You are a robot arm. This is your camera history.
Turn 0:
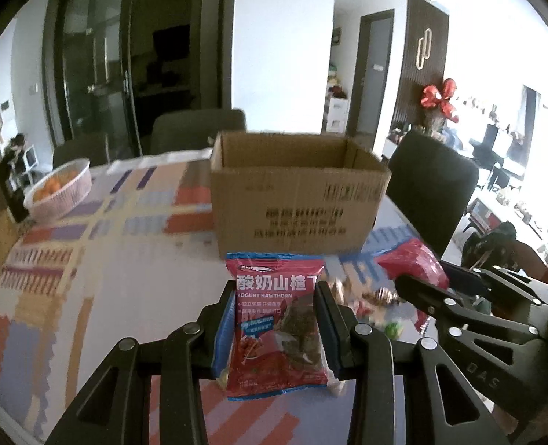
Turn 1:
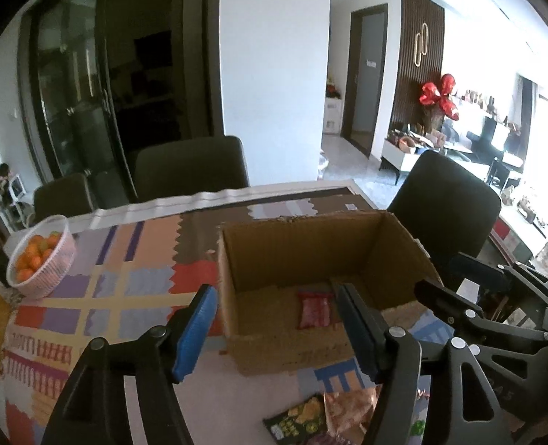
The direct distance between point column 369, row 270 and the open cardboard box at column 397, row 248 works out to nine centimetres.
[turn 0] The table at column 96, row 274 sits twenty-nine centimetres from the camera.
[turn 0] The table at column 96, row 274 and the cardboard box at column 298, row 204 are thirty-five centimetres apart.
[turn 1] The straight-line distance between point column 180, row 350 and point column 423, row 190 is eighty-four centimetres.
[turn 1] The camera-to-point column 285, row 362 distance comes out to twenty-two centimetres.
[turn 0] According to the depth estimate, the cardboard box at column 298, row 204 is twenty-eight centimetres from the camera.
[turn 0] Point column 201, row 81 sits one hundred thirty-two centimetres from the camera.
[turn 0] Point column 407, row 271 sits fourteen centimetres from the camera.
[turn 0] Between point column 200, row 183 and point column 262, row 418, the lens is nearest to point column 262, row 418.
